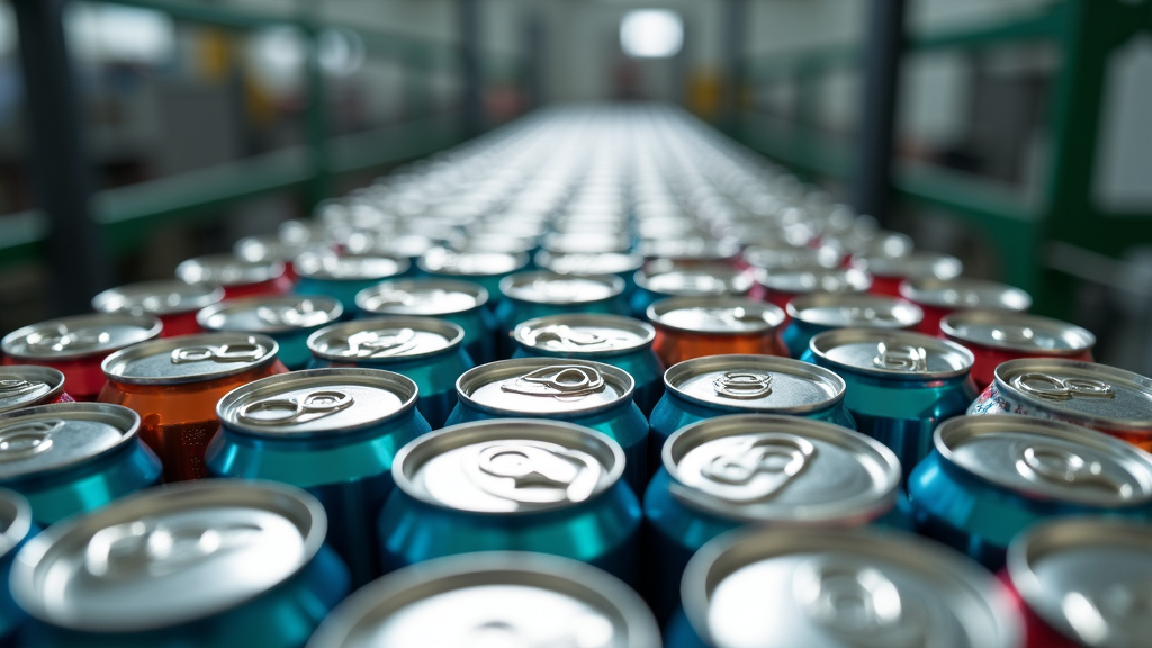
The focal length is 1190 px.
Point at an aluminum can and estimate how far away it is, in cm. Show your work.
Location: (513, 495)
Opposite edges: (390, 495), (637, 502)
Size in the image = sqrt((637 - 390)**2 + (502 - 495)**2) = 247 px
True size ~ 5.3 cm
Distance from the camera = focal length * true size / size in the image = 1190 * 5.3 / 247 = 25.5 cm
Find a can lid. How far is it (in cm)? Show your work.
Location: (167, 556)
Opposite edges: (12, 591), (326, 519)
Size in the image = sqrt((326 - 12)**2 + (591 - 519)**2) = 322 px
True size ~ 6.1 cm
Distance from the camera = focal length * true size / size in the image = 1190 * 6.1 / 322 = 22.5 cm
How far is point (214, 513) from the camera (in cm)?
24.2
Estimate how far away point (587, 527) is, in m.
0.245
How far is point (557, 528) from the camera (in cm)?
24.1
